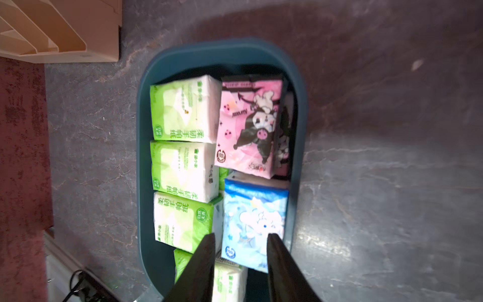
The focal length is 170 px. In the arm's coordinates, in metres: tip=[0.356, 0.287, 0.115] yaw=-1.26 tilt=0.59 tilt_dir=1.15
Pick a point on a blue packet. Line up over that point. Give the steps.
Blue packet: pixel (255, 204)
Spot straight below the gripper: (263, 212)
Offset right in the picture ≈ -0.007 m
Offset up in the picture ≈ 0.005 m
Picture right, in the arm's axes = (cos(yaw), sin(yaw)) = (cos(-1.26), sin(-1.26)) = (0.306, -0.952)
Picture up, in the arm's axes = (-sin(yaw), cos(yaw)) = (0.952, 0.306)
Move = offset right × picture right + offset up × picture up = -0.007 × (0.306, -0.952) + 0.005 × (0.952, 0.306) = (0.003, 0.008) m
Goal = tip + move = (0.356, 0.287) + (0.003, 0.008) = (0.359, 0.295) m
Length of the move = √(0.003² + 0.008²) = 0.009 m
Already lined up (within 0.02 m)? 0.009 < 0.02, so yes
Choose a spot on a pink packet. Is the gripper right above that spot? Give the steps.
Pink packet: pixel (250, 100)
Spot straight below the gripper: (263, 212)
Offset right in the picture ≈ -0.010 m
Offset up in the picture ≈ 0.081 m
Picture right, in the arm's axes = (cos(yaw), sin(yaw)) = (cos(-1.26), sin(-1.26)) = (0.306, -0.952)
Picture up, in the arm's axes = (-sin(yaw), cos(yaw)) = (0.952, 0.306)
Move = offset right × picture right + offset up × picture up = -0.010 × (0.306, -0.952) + 0.081 × (0.952, 0.306) = (0.074, 0.034) m
Goal = tip + move = (0.356, 0.287) + (0.074, 0.034) = (0.430, 0.321) m
Length of the move = √(0.074² + 0.034²) = 0.081 m
Lined up (within 0.02 m)? 0.081 ≥ 0.02, so no
